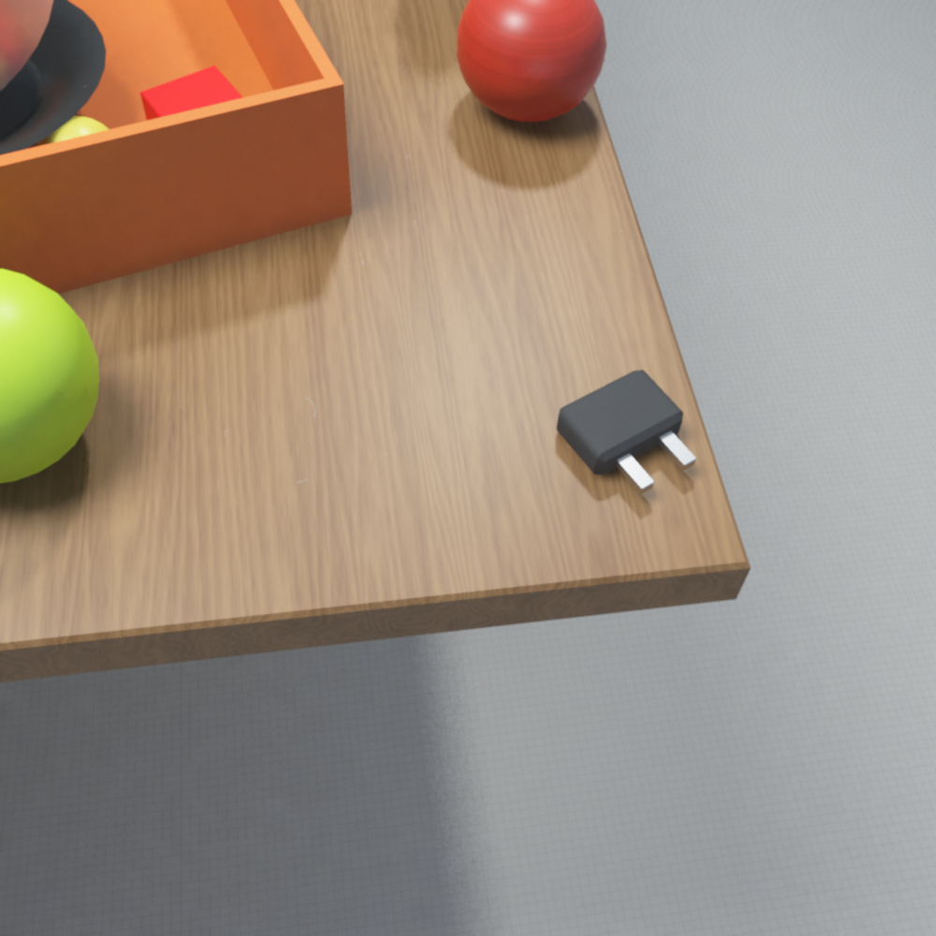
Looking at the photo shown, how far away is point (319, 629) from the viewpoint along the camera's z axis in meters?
0.444

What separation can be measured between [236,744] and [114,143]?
96.6 centimetres

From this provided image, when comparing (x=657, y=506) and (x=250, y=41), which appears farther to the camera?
(x=250, y=41)

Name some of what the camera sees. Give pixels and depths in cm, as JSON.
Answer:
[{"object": "plug", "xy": [624, 427], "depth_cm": 46.9}]

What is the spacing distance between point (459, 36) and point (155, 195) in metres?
0.179

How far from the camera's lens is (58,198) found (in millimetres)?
482

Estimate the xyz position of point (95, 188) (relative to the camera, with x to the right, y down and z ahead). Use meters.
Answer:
(-0.158, -0.119, 0.486)

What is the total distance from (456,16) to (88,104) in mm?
211

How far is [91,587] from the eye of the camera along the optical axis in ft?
1.429

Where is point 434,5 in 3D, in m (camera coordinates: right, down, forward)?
(-0.019, -0.267, 0.659)

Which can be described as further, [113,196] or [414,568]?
[113,196]

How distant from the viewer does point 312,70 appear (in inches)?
20.23

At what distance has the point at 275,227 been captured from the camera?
0.544 metres

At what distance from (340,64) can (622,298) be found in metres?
0.221

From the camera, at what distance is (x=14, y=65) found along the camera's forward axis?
0.516 meters

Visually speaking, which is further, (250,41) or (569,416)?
(250,41)

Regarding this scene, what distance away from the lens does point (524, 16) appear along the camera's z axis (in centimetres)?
54.6

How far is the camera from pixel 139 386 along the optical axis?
1.615ft
